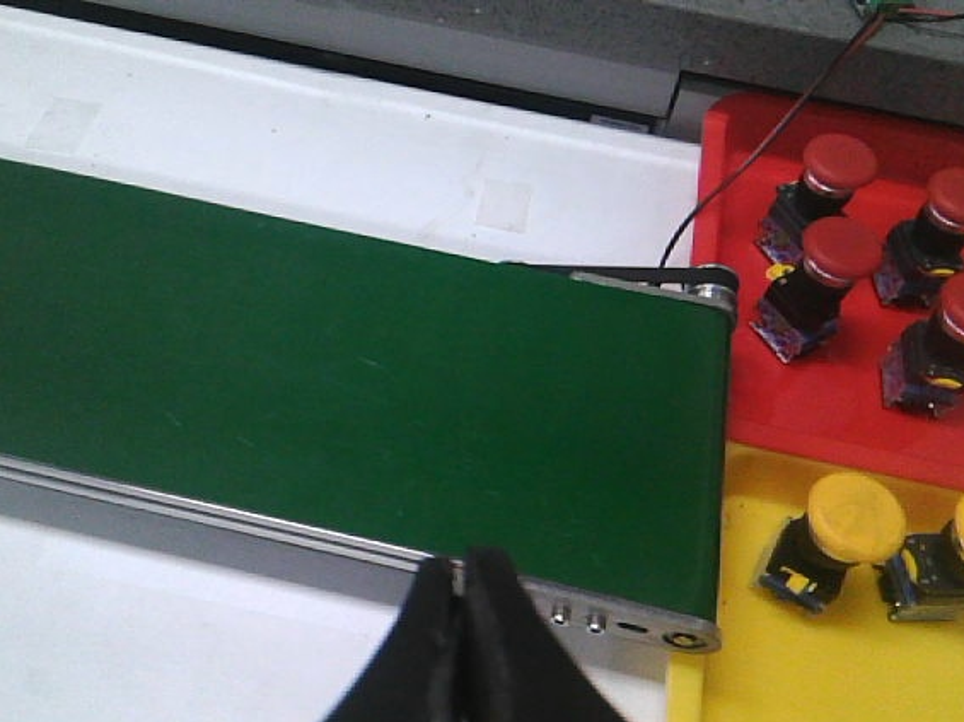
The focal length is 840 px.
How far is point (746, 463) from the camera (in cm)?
40.2
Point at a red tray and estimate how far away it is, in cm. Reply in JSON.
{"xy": [816, 408], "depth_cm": 44.4}
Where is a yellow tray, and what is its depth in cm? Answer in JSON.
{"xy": [843, 712], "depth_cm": 36.3}
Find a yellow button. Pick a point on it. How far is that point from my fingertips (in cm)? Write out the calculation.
Where the fingertips would meet: at (478, 620), depth ≈ 11.7 cm
Yellow button: at (855, 516), depth ≈ 32.8 cm
Ahead = object depth - fingertip depth = 32.8 - 11.7 = 21.1 cm
Right of the fingertips ≈ 15.2 cm
Down from the fingertips ≈ 1.7 cm
Distance = √(ahead² + right² + down²) = √(21.1² + 15.2² + 1.7²) = 26.1 cm
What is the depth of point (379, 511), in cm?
32.9
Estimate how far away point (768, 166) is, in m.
0.538
